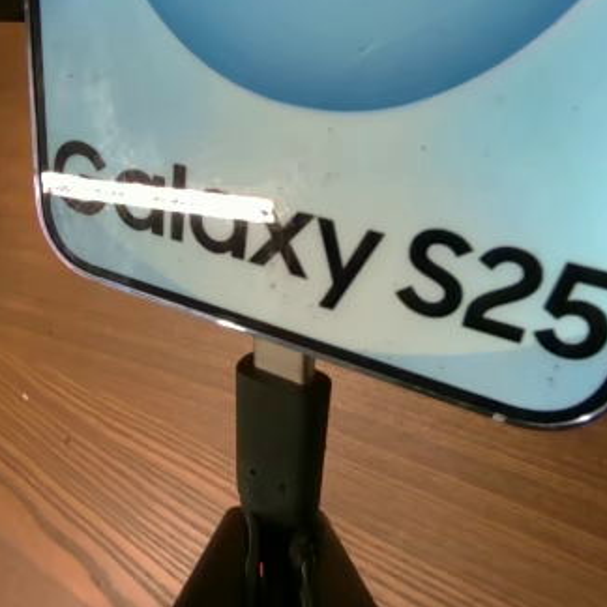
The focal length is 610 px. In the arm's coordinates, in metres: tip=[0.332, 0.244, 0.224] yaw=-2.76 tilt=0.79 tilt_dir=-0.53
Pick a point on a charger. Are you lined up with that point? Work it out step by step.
Charger: pixel (281, 439)
Where the gripper would land, going straight down: (536, 457)
Error right in the picture ≈ 0.008 m (measured parallel to the ground, though from here the point appears left of the landing spot)
Error up in the picture ≈ 0.015 m
Picture right, in the arm's axes = (cos(yaw), sin(yaw)) = (cos(-2.76), sin(-2.76)) = (-0.928, -0.372)
Picture up, in the arm's axes = (-sin(yaw), cos(yaw)) = (0.372, -0.928)
Move = error right × picture right + error up × picture up = 0.008 × (-0.928, -0.372) + 0.015 × (0.372, -0.928) = (-0.002, -0.017) m
New position = tip + move = (0.332, 0.244) + (-0.002, -0.017) = (0.330, 0.227) m
Distance to move = √((-0.002)² + (-0.017)²) = 0.017 m
Lined up (within 0.02 m)? 0.017 < 0.02, so yes
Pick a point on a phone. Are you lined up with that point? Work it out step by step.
Phone: pixel (398, 128)
Where the gripper would land, going straight down: (536, 457)
Error right in the picture ≈ 0.035 m (measured parallel to the ground, though from here the point appears left of the landing spot)
Error up in the picture ≈ 0.044 m
Picture right, in the arm's axes = (cos(yaw), sin(yaw)) = (cos(-2.76), sin(-2.76)) = (-0.928, -0.372)
Picture up, in the arm's axes = (-sin(yaw), cos(yaw)) = (0.372, -0.928)
Move = error right × picture right + error up × picture up = 0.035 × (-0.928, -0.372) + 0.044 × (0.372, -0.928) = (-0.016, -0.054) m
New position = tip + move = (0.332, 0.244) + (-0.016, -0.054) = (0.316, 0.190) m
Distance to move = √((-0.016)² + (-0.054)²) = 0.056 m
Lined up (within 0.02 m)? 0.056 ≥ 0.02, so no
